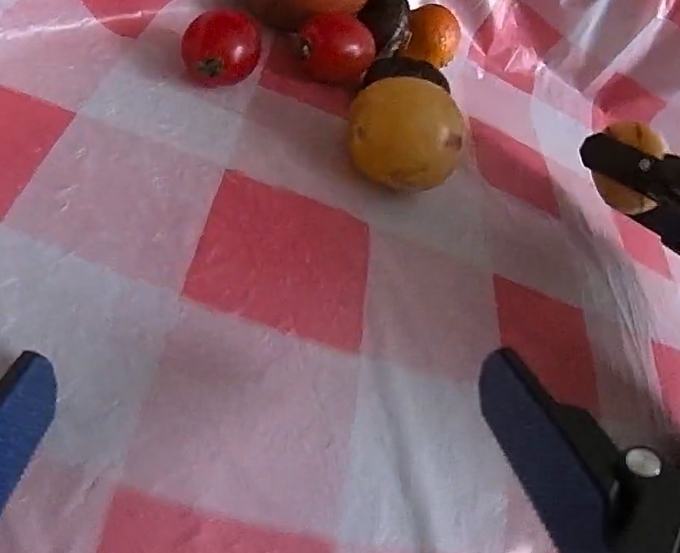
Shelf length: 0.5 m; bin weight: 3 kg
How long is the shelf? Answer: 0.5 m
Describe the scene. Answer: A cluster of round, fruit-like items in red, yellow, orange and dark colours sits near the top of a red and white checkered tablecloth. Blue and black gripper fingers show at the lower left and right. Another black gripper holds a yellowish round item at the right edge.
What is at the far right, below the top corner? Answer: A round yellowish item held by a black gripper
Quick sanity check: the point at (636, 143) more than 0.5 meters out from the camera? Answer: no
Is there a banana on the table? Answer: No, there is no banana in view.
